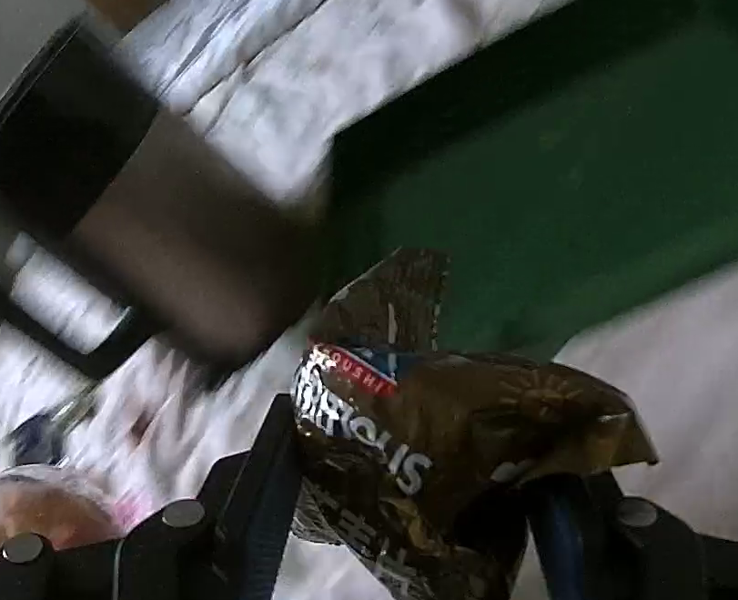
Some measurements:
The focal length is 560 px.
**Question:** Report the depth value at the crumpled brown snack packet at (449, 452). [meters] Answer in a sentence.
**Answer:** From the viewpoint of this photo, the crumpled brown snack packet at (449, 452) is 0.082 m away.

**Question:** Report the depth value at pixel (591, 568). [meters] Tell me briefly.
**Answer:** Pixel (591, 568) lies at roughly 0.066 m from the camera.

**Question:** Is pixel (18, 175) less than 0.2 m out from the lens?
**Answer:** No.

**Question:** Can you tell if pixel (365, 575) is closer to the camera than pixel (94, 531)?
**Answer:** No.

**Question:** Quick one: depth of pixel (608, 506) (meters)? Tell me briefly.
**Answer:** The camera sees pixel (608, 506) at a depth of 0.076 m.

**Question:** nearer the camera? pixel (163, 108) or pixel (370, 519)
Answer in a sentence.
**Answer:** Out of pixel (163, 108) and pixel (370, 519), closest to the camera is pixel (370, 519).

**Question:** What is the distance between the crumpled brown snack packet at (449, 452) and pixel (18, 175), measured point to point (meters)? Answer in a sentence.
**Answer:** The 3D distance between the crumpled brown snack packet at (449, 452) and pixel (18, 175) comes to 0.272 m.

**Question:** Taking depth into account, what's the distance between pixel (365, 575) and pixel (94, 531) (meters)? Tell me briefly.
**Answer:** The distance of pixel (365, 575) from pixel (94, 531) is about 0.115 m.

